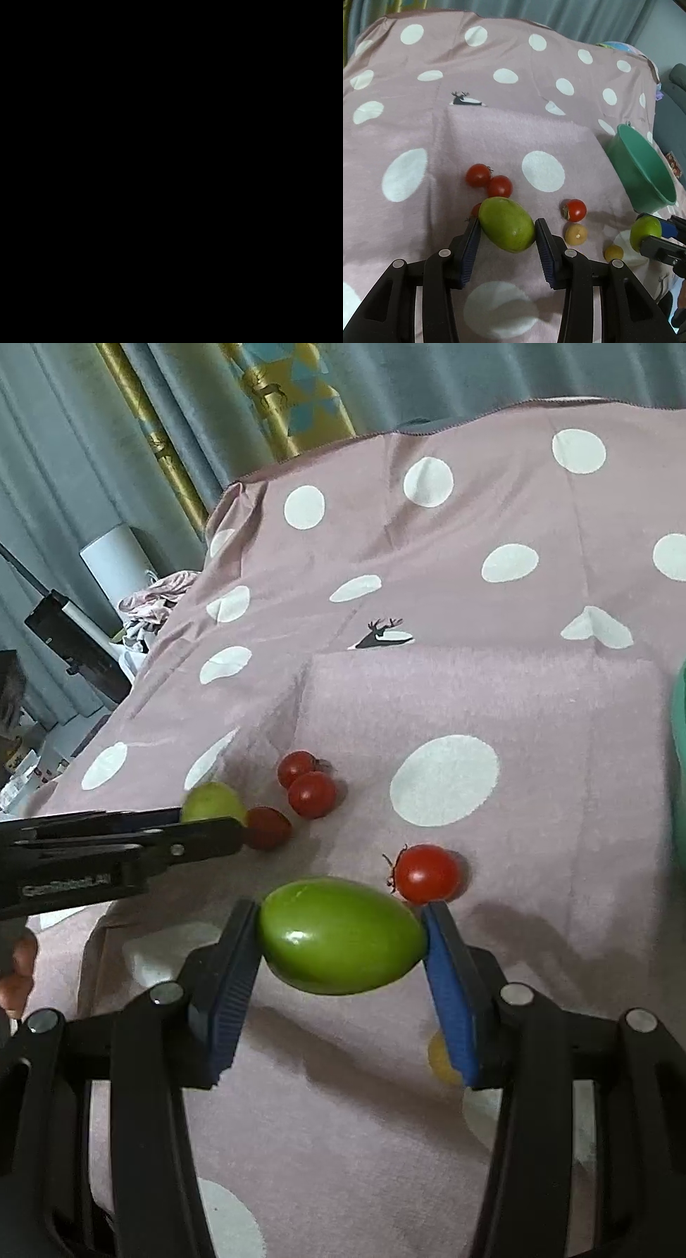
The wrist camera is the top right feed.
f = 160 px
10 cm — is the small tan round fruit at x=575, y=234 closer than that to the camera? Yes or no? no
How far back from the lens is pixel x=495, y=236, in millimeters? ~99 mm
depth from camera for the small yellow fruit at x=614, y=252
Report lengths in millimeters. ~163 mm
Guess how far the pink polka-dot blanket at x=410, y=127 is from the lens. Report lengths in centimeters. ~19.5 cm
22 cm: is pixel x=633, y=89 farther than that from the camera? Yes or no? yes
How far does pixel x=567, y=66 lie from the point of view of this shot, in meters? ~0.454 m
